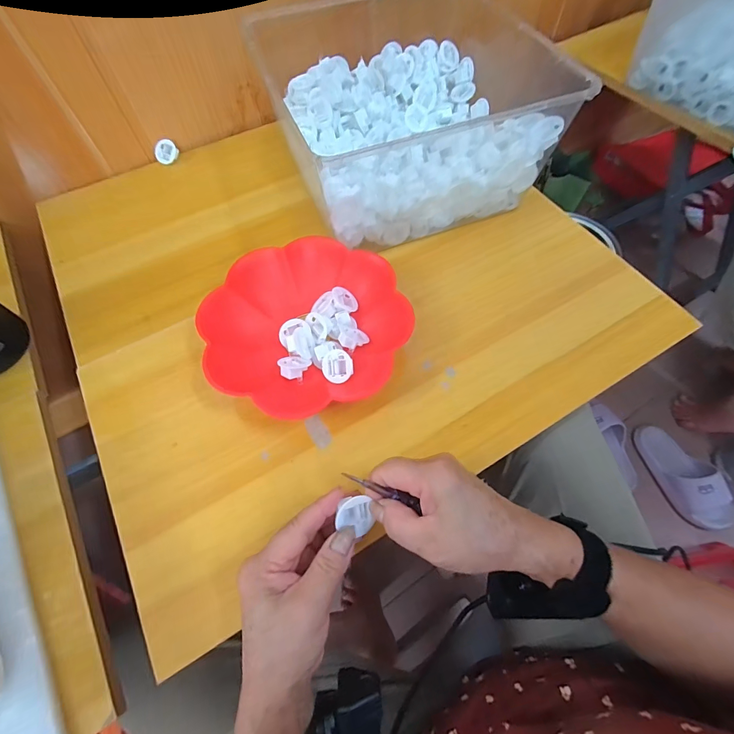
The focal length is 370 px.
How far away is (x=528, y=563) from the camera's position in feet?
0.757

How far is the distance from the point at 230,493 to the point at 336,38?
26.04 inches

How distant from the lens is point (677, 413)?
34.43 inches

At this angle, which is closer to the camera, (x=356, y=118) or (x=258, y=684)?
(x=258, y=684)

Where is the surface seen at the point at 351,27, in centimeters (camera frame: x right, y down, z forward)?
(-2.3, -51.1, 56.1)

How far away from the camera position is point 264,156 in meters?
0.533

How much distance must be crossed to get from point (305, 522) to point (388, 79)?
0.548 meters

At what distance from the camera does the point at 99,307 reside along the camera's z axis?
16.13 inches

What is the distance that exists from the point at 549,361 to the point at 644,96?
52.5cm

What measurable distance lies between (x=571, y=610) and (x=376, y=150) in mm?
506

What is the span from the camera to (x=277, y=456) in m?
0.341

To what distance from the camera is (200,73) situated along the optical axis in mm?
504

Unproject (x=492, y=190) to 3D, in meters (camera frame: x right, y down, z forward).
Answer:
(0.147, -0.208, 0.439)

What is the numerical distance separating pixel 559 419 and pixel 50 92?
681 mm

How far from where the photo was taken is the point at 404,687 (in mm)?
337

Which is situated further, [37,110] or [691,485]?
[691,485]

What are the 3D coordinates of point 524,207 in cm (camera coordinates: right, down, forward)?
(20.3, -20.6, 48.1)

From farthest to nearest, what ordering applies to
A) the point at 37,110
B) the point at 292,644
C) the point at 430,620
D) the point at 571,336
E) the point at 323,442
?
the point at 430,620 > the point at 37,110 > the point at 571,336 > the point at 323,442 > the point at 292,644

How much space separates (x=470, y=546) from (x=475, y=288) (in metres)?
0.295

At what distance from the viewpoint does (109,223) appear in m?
0.472

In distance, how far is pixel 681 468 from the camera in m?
0.770

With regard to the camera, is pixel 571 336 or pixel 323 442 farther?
pixel 571 336

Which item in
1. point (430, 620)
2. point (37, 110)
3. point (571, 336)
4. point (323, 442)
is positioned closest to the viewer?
point (323, 442)
